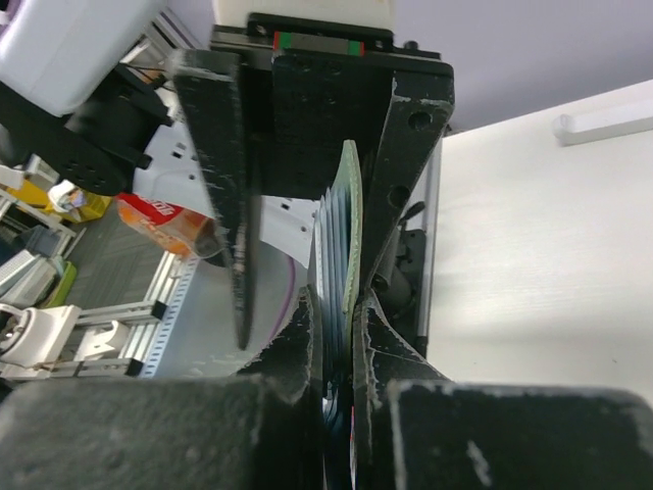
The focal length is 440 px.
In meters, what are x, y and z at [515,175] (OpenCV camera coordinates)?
(0.240, -0.089, 0.547)

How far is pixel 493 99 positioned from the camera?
634 mm

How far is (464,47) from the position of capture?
1.890 ft

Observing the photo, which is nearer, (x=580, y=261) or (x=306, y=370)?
(x=306, y=370)

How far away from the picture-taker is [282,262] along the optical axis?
2.318 ft

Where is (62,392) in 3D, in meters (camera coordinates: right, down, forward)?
(-0.020, 0.011, 0.034)

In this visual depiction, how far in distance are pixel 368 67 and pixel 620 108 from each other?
1.622 feet

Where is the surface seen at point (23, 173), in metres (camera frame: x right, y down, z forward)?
(-0.333, -0.079, 0.498)

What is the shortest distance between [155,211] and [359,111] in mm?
545

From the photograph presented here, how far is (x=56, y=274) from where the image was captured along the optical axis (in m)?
2.91

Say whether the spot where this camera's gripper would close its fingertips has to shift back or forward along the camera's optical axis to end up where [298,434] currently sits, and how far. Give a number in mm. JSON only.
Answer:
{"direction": "back", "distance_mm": 100}

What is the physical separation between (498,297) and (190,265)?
1.881ft

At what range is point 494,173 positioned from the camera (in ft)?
1.87

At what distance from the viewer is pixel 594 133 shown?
0.50m

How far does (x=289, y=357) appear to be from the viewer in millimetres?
87

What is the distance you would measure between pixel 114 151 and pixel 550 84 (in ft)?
1.81

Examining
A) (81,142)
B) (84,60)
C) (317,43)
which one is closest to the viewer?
(317,43)

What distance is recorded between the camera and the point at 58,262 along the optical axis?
119.10 inches

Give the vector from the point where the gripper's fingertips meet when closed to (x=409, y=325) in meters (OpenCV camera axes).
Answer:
(0.092, 0.076, 0.358)

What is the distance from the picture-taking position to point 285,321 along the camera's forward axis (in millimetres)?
632

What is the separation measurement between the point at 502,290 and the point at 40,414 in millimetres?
494

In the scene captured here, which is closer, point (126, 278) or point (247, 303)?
point (247, 303)

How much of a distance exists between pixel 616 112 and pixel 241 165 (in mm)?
517

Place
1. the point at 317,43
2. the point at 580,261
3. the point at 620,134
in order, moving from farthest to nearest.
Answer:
the point at 620,134, the point at 580,261, the point at 317,43

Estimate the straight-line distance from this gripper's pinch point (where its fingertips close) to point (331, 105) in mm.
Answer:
67

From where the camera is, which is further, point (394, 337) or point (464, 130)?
point (464, 130)

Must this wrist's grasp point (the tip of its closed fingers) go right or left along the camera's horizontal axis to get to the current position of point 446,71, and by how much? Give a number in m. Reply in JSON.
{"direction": "right", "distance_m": 0.035}
